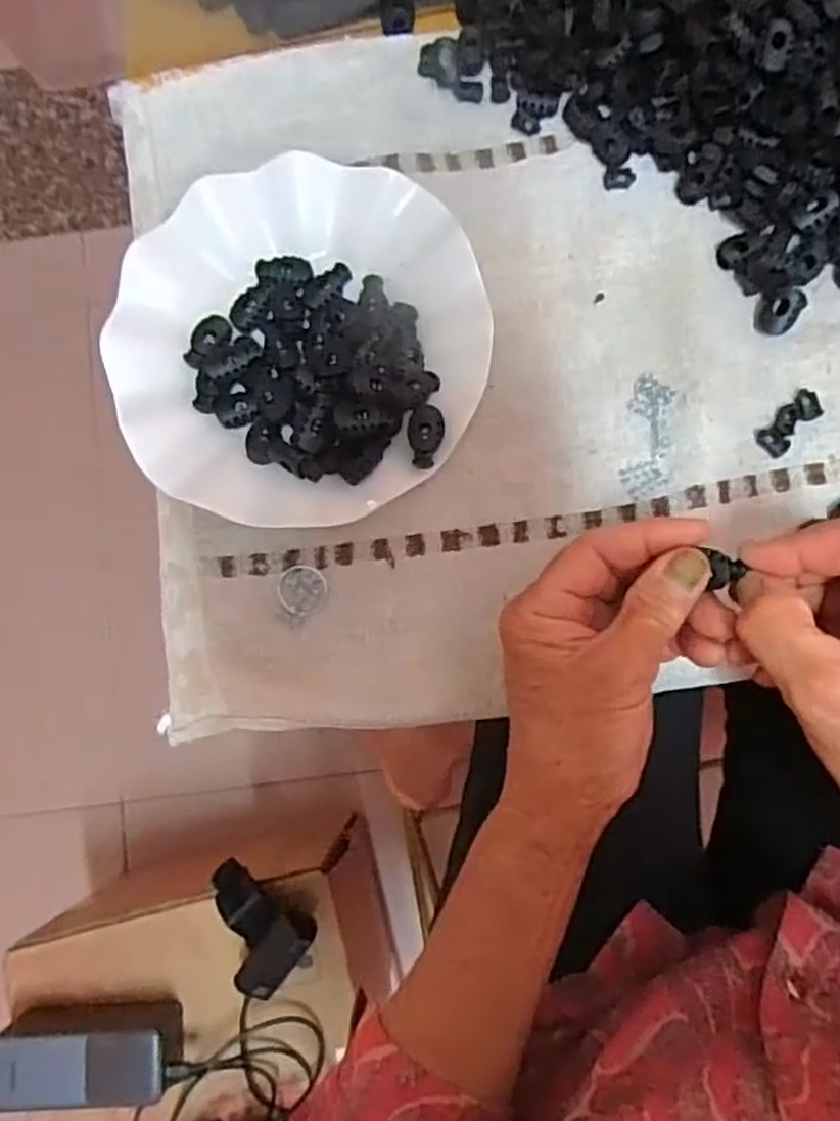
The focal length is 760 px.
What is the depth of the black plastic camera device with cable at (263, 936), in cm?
58.9
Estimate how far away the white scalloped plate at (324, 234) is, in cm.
37.6
